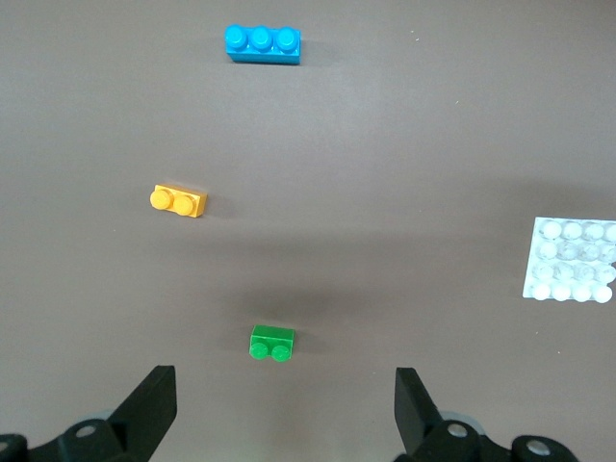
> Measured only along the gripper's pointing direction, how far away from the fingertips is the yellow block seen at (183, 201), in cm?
34.9 cm
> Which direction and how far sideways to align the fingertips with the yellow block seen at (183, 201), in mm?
163 mm left
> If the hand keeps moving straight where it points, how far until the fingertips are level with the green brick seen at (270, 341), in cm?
37.8 cm
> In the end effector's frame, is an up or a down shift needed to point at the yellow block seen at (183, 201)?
up
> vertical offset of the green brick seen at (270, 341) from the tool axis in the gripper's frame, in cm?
12.8 cm down
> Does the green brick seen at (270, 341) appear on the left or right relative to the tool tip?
left
